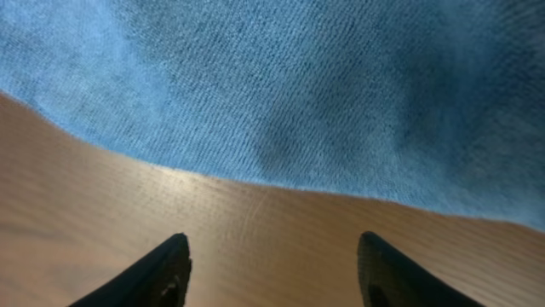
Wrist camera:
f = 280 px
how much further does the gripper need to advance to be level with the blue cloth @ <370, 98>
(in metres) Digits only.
0.043
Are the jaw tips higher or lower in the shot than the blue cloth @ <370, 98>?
lower
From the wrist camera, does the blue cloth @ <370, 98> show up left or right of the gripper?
right
